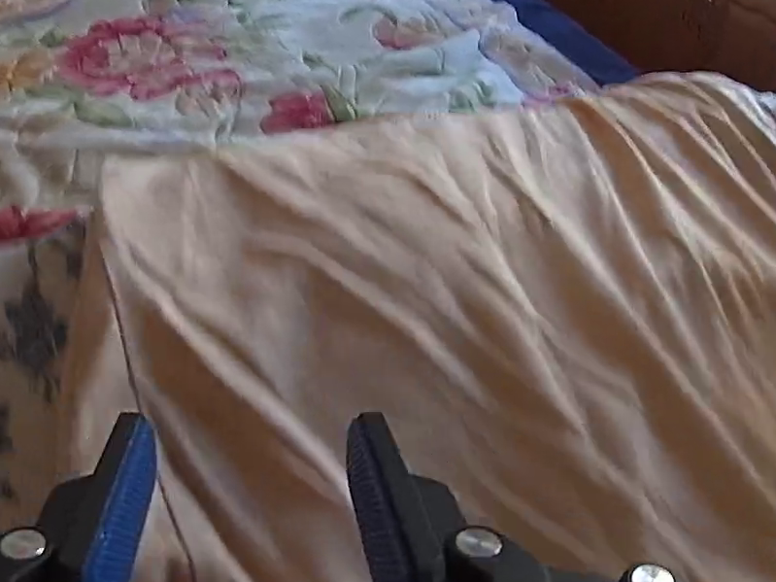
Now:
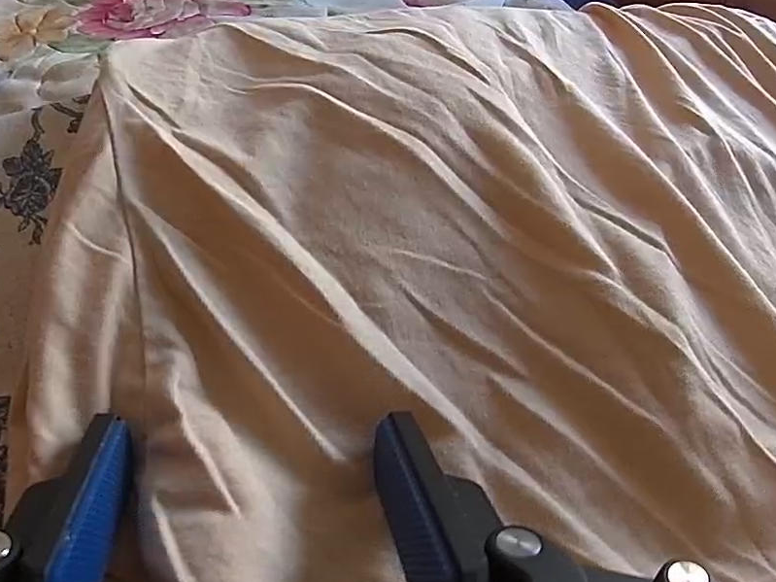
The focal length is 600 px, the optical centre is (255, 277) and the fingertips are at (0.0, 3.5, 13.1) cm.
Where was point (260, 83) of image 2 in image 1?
[255, 238]
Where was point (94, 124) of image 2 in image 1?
[96, 288]
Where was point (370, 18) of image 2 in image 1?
[360, 141]
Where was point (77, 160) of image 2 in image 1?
[84, 331]
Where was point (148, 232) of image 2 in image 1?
[160, 416]
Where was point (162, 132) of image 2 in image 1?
[165, 306]
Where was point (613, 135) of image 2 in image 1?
[592, 274]
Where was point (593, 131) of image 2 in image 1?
[574, 272]
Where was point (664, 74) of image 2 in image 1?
[644, 182]
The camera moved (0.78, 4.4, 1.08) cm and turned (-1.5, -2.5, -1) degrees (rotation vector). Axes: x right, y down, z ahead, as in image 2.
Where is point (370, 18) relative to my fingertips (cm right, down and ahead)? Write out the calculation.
Match in image 1: (360, 141)
Lens distortion: too large to triangulate
Depth ≈ 21.1 cm
Right of the camera ≈ 4.4 cm
Down from the camera ≈ -9.9 cm
From the fingertips = (right, down, depth) − fingertips = (4.4, -9.9, 21.1) − (0.0, 3.5, 13.1) = (4.4, -13.4, 8.0) cm
Between the fingers? no
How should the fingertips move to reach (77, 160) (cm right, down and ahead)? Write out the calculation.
Match in image 1: (84, 331)
Lens distortion: small
With the camera's turn undone = (84, 331) rotated by (1.5, 2.5, 1) degrees = (112, 312)
Shift in y = 312 − 160 = 152 px
Pixels from centre = 312 − 277 = 35 px
Depth = (focal length × move down − pixels from centre × move ahead) ÷ shift = (600 × 4.4 − 35 × 1.08) ÷ 152 = (2640 − 37.8) ÷ 152 = 2602.2 ÷ 152 = 17.1 cm
Right of the camera ≈ -5.3 cm
Down from the camera ≈ -3.5 cm
From the fingertips = (right, down, depth) − fingertips = (-5.3, -3.5, 17.1) − (0.0, 3.5, 13.1) = (-5.3, -7.0, 4.0) cm
Between the fingers? no
